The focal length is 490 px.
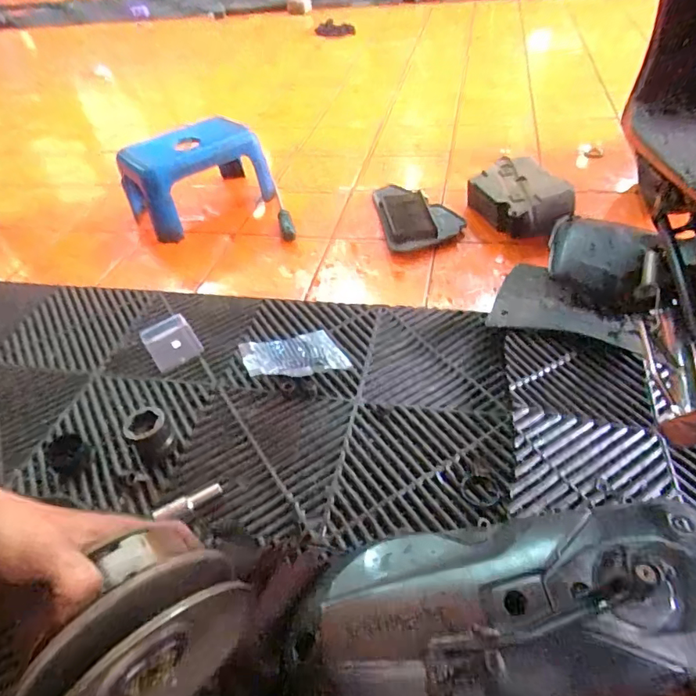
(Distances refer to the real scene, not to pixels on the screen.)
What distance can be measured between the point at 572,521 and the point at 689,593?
95 millimetres

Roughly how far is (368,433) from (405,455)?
55 mm

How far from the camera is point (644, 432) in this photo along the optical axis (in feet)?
1.915

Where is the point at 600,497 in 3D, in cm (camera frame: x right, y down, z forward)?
(27.0, 16.0, 52.7)

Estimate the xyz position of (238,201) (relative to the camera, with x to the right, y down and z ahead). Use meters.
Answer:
(-0.249, -0.335, 1.129)

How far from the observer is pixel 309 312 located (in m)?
0.803

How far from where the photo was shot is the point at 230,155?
1.016 m

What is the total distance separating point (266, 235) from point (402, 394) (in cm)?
50.7

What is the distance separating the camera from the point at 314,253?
3.086ft

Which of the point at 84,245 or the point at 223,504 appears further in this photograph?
the point at 84,245

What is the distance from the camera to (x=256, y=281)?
2.938ft

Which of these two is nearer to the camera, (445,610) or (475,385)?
(445,610)

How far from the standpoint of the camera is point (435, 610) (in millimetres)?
384

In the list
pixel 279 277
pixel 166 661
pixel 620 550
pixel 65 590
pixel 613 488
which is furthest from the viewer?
pixel 279 277

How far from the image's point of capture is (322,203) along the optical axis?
111.8cm

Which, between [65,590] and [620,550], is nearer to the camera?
[65,590]

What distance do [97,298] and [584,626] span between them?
86.3 centimetres

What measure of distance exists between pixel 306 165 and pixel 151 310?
656 mm

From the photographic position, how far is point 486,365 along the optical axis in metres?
0.676

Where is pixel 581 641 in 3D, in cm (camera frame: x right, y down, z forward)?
(17.2, 21.6, 36.4)

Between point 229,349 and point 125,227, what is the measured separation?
508 millimetres

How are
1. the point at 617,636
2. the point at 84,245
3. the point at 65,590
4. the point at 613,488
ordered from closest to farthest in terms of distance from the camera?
1. the point at 65,590
2. the point at 617,636
3. the point at 613,488
4. the point at 84,245

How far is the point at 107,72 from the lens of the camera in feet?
6.964
